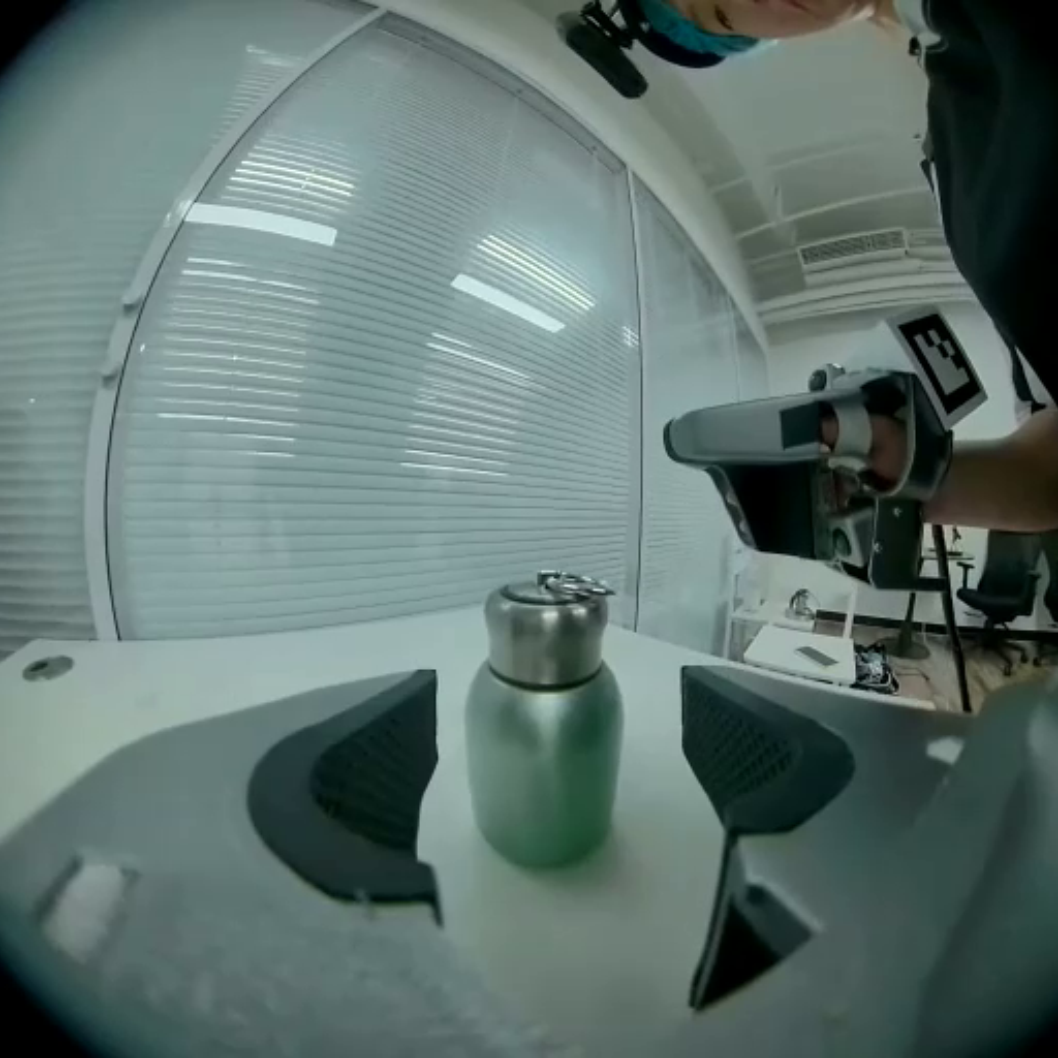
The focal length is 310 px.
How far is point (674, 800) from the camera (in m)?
0.169
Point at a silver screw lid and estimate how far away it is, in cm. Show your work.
Position in the image: (546, 633)
Edges: (486, 620), (602, 639)
Span in the image = √((602 − 486)² + (639 − 620)²) = 118 px
True span ≈ 4.9 cm
Distance = focal length × true span / span in the image = 310 × 4.9 / 118 = 12.9 cm
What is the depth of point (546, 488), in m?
0.676
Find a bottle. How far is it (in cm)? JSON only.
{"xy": [542, 755], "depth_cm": 11.2}
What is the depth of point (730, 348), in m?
1.580
